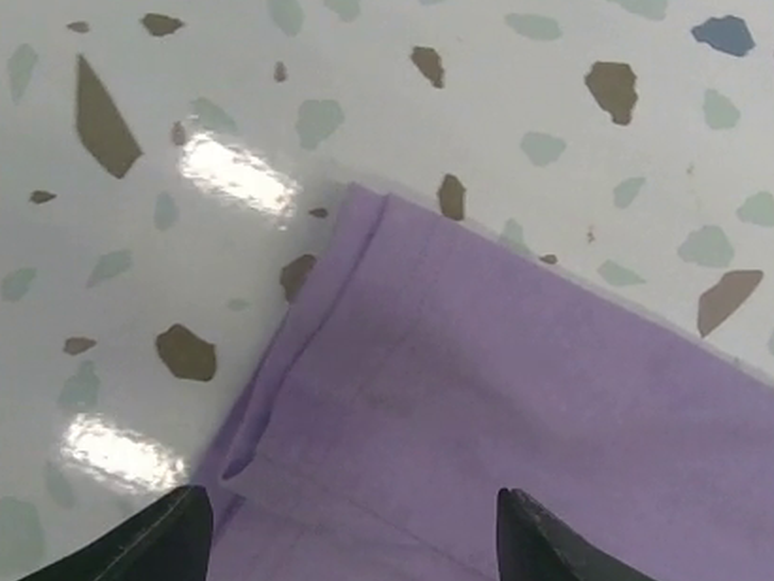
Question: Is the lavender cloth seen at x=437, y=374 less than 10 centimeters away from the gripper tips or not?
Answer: Yep.

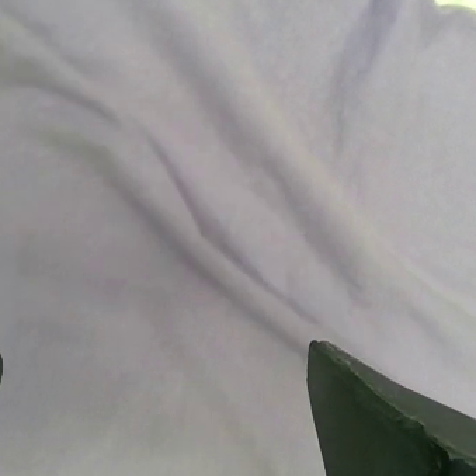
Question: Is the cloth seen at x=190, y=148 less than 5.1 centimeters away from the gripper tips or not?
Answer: Nope.

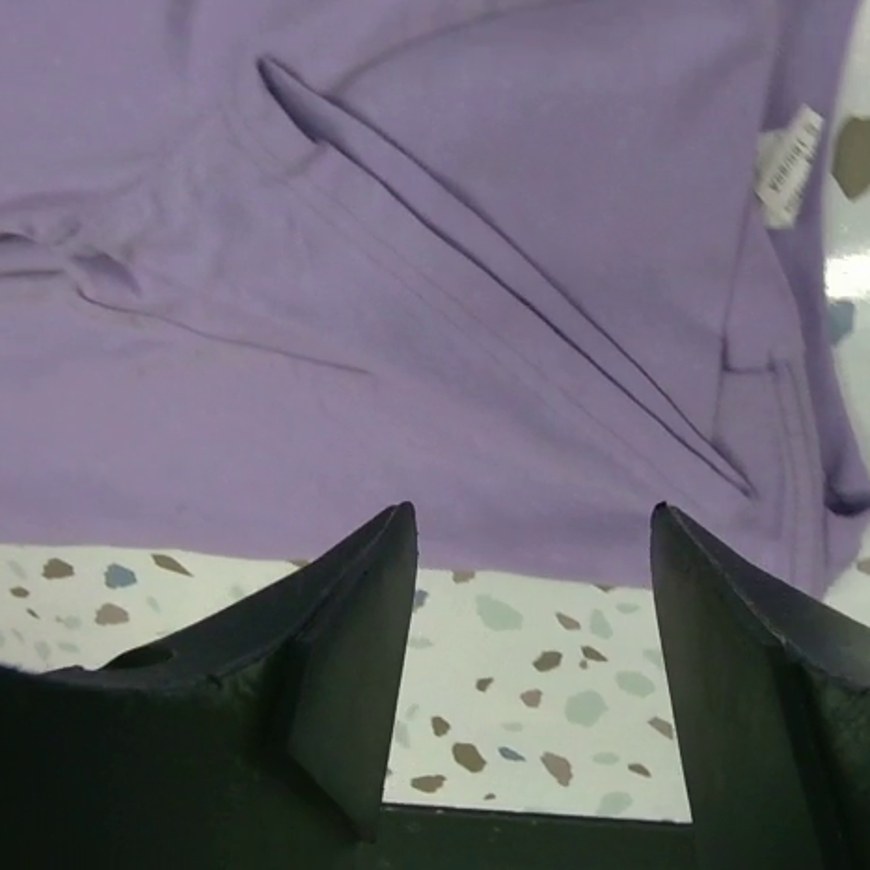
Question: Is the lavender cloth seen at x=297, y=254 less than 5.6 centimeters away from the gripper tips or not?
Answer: Nope.

